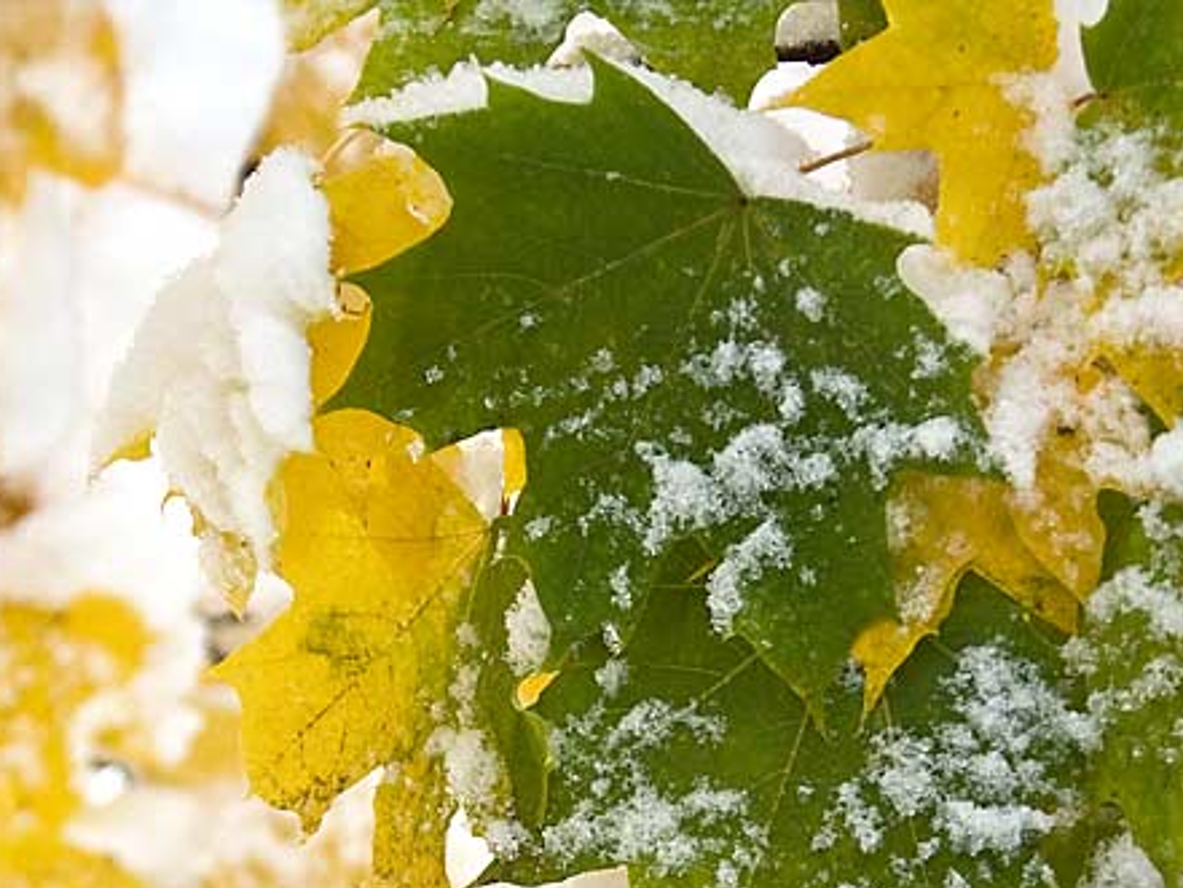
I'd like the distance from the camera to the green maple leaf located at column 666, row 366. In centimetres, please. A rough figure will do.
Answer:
41 centimetres.
